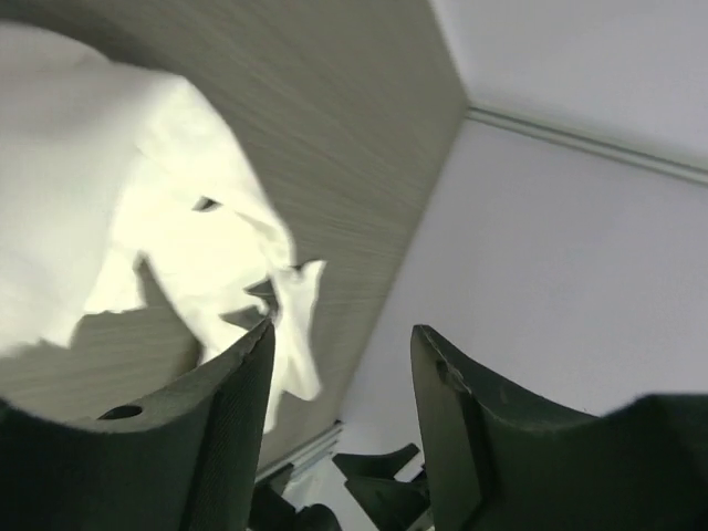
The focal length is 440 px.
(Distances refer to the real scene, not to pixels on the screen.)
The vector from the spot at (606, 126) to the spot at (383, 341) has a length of fifty-nine centimetres.
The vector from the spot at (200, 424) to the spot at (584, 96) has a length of eighty centimetres.
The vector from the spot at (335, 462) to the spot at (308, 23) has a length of fifty-one centimetres.
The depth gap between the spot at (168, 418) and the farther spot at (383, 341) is eighty-nine centimetres.
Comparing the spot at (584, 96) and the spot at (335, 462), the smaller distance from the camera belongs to the spot at (335, 462).
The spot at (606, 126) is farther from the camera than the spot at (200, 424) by sixty-nine centimetres.
